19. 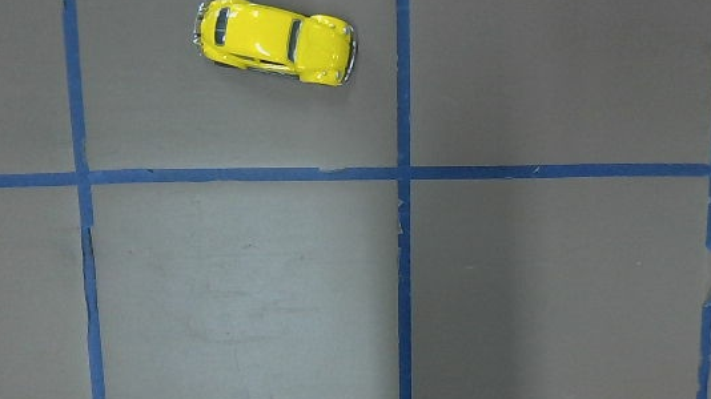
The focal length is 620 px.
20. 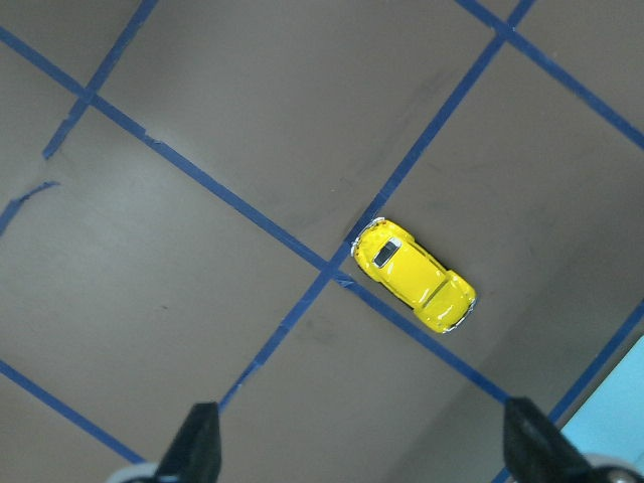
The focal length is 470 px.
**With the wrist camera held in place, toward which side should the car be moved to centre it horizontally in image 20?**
left

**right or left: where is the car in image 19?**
left

